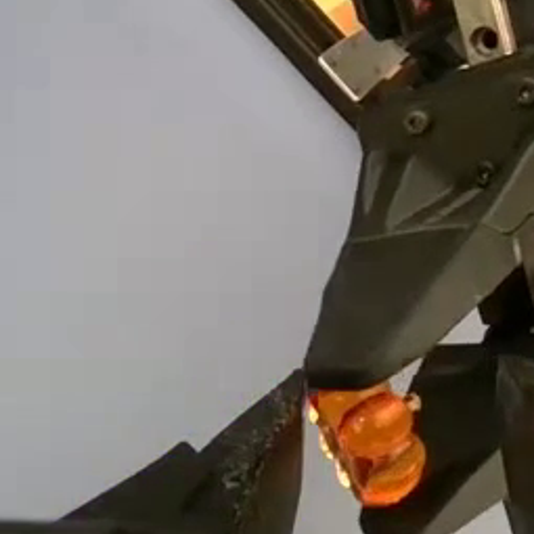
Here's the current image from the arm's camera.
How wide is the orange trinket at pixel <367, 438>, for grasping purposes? 1.4 centimeters
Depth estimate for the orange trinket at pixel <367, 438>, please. 10.0 centimeters
